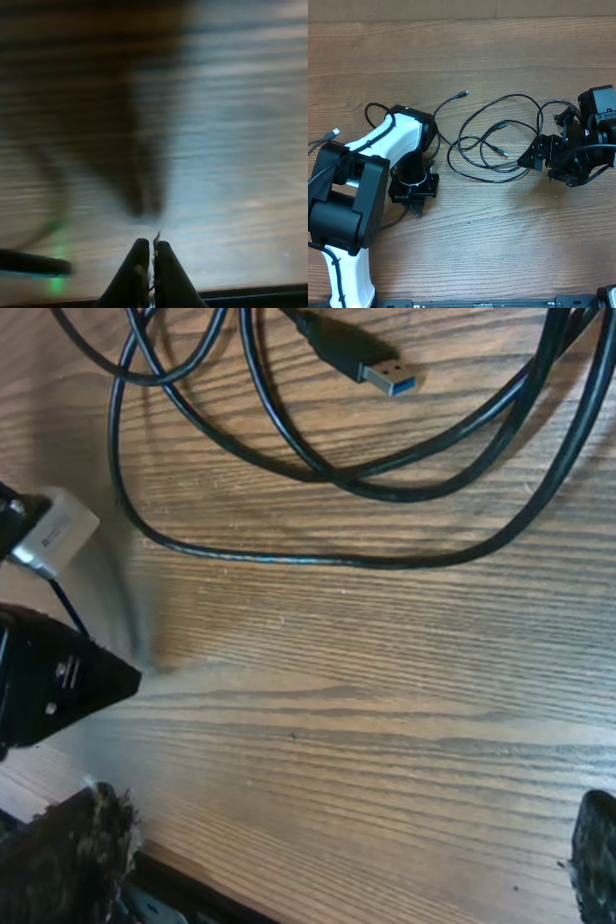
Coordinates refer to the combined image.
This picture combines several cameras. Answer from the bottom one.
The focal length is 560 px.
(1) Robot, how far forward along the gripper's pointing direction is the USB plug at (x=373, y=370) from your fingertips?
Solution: Roughly 4.9 in ahead of the tips.
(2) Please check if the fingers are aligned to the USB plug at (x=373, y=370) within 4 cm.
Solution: no
